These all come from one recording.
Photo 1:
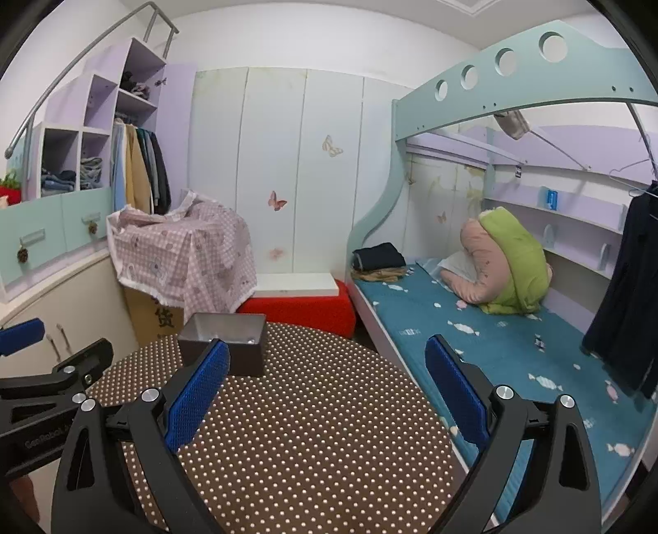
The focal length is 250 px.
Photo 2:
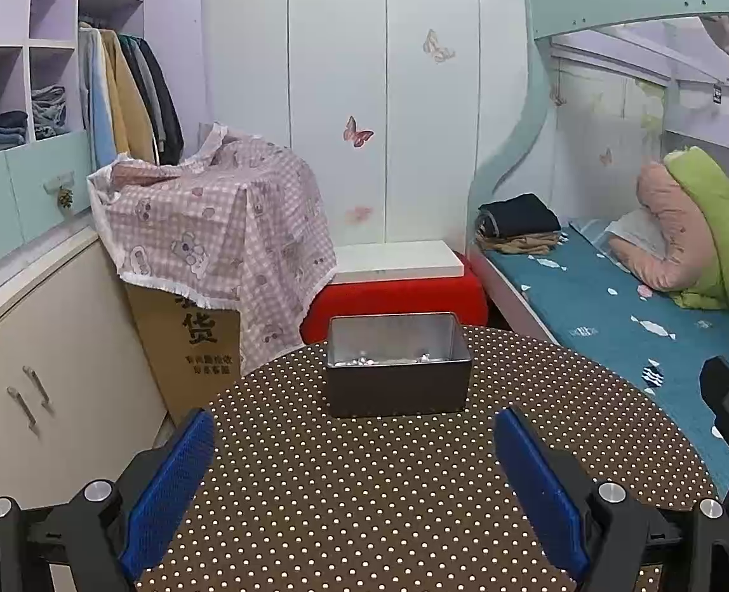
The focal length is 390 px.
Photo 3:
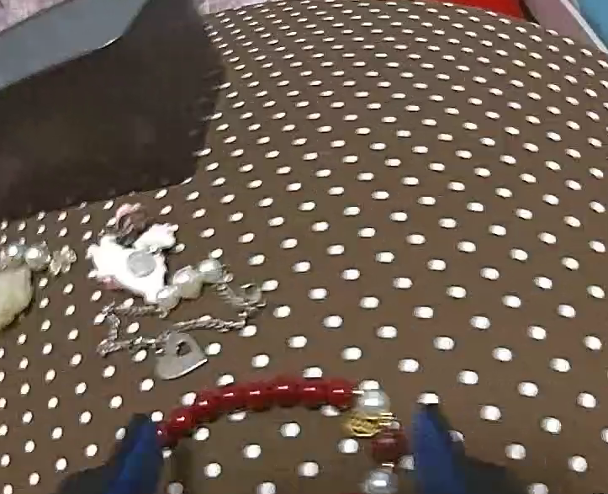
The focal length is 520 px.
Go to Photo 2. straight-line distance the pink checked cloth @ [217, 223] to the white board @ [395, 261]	84.5 centimeters
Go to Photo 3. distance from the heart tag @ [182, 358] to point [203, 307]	1.9 centimeters
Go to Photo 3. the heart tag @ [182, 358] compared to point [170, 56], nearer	the heart tag @ [182, 358]
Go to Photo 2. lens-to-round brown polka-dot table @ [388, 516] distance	29.2 centimeters
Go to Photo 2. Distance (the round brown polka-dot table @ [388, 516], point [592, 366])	33.4 centimeters
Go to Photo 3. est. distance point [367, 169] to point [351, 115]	3.7 centimeters
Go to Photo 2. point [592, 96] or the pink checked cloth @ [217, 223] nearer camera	the pink checked cloth @ [217, 223]
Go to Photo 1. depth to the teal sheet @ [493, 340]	96.0 centimeters
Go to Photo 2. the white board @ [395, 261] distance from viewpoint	159.7 centimeters
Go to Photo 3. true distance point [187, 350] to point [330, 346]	4.4 centimeters
